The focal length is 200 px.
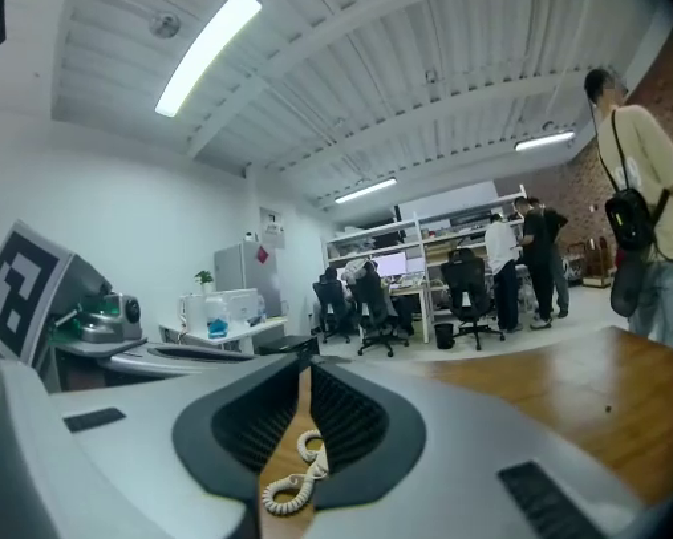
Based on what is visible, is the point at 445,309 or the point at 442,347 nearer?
the point at 442,347

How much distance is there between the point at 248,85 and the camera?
1.235 m

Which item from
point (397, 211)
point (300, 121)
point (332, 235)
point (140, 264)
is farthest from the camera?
point (397, 211)

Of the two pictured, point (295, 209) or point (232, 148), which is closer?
point (232, 148)

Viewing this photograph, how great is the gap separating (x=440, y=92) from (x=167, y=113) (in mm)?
2751

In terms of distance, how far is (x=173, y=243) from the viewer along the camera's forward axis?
164.4 cm

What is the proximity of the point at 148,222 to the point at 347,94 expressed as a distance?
8.052 ft

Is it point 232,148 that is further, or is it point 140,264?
point 232,148

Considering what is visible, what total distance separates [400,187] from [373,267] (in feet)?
7.848

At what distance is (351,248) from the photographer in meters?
4.397

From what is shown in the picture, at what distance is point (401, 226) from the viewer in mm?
3577

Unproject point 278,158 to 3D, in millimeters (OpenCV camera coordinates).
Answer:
(-827, -1639, 2605)

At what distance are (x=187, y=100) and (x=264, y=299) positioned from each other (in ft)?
7.105

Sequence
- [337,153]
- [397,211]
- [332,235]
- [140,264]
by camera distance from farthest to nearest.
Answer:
[397,211]
[332,235]
[337,153]
[140,264]

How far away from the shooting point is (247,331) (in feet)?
3.704

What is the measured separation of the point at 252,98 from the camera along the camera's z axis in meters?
1.300

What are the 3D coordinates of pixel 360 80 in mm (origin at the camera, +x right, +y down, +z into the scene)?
(306, -1853, 1522)

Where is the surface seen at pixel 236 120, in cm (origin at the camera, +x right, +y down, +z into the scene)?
(-105.3, -165.8, 169.5)

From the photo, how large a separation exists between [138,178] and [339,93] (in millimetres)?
2279

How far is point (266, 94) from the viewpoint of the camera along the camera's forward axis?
1.486 metres

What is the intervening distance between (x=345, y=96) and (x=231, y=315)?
2.360 metres

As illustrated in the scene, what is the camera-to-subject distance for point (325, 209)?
448.5cm

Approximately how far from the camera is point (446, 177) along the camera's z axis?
11.343 feet
